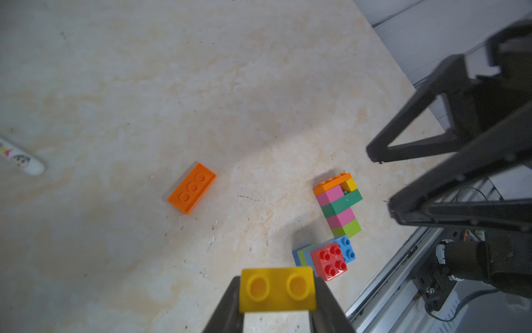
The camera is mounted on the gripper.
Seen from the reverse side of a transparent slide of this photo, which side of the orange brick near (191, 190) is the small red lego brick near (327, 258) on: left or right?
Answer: left
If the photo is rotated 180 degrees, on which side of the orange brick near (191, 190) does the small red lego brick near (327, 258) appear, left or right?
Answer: left
